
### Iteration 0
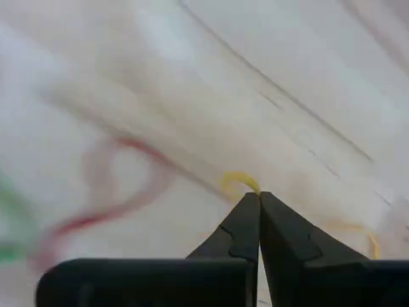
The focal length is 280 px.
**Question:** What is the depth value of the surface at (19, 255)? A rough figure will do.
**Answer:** 0.16 m


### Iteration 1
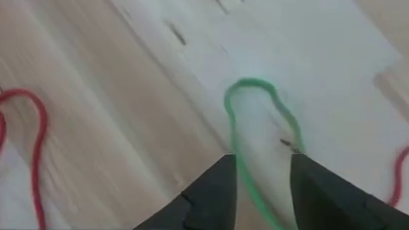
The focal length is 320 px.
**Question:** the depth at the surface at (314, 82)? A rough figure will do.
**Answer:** 0.15 m

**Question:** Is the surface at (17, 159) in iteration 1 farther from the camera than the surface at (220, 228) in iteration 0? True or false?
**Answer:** true

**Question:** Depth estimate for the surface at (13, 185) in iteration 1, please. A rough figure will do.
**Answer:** 0.16 m

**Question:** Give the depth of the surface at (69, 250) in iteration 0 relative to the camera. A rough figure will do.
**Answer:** 0.16 m

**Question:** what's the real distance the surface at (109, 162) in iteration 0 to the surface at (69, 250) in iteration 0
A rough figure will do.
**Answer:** 0.06 m

